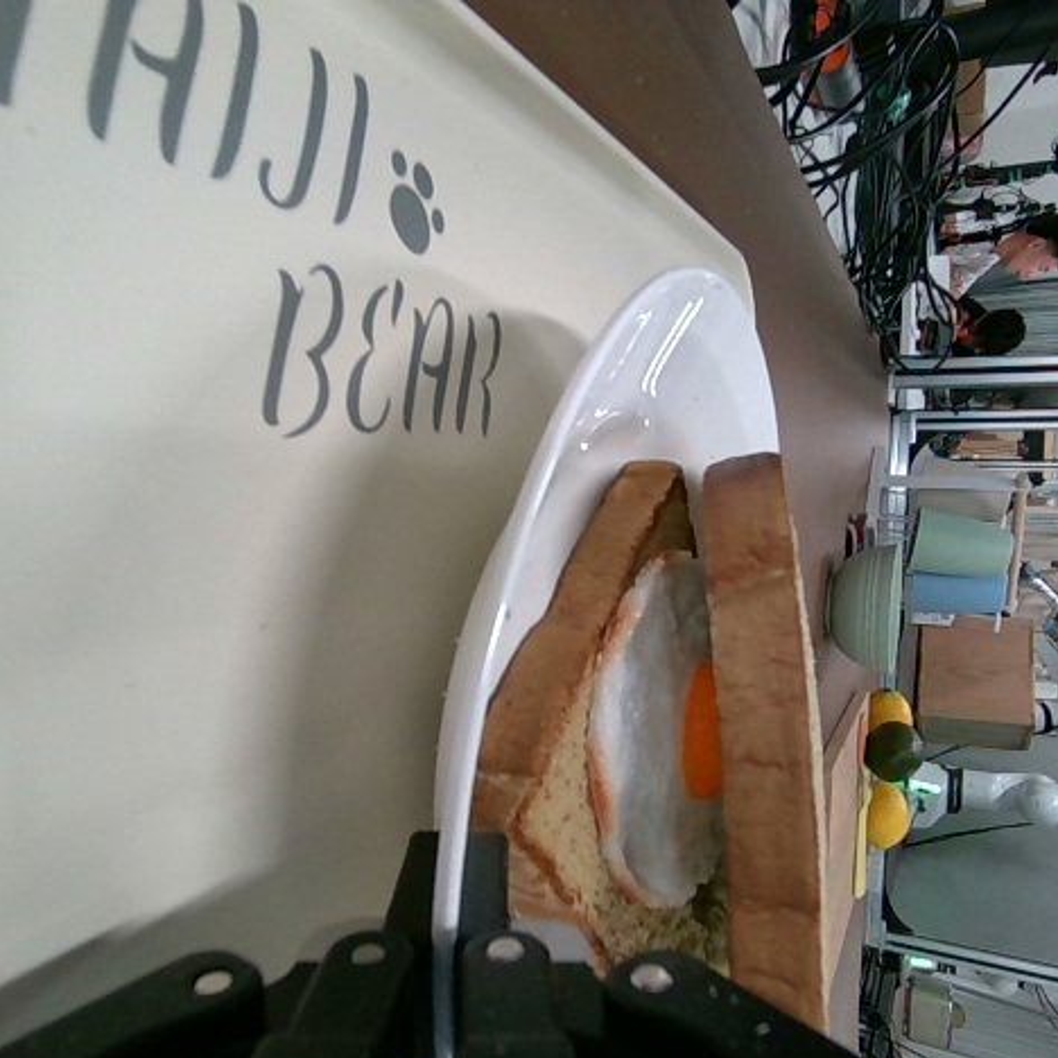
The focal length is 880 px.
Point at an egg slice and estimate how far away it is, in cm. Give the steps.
Location: (663, 835)
Endpoints: (644, 569), (660, 906)
Size in pixels = √((660 - 644)² + (906 - 569)²) = 337 px
Physical size ≈ 7.9 cm
Depth = focal length × physical size / size in pixels = 880 × 7.9 / 337 = 20.6 cm
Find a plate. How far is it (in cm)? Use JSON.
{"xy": [672, 385], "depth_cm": 22.7}
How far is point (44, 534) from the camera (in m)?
0.114
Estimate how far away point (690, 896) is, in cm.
21.3
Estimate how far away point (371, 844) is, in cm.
18.0
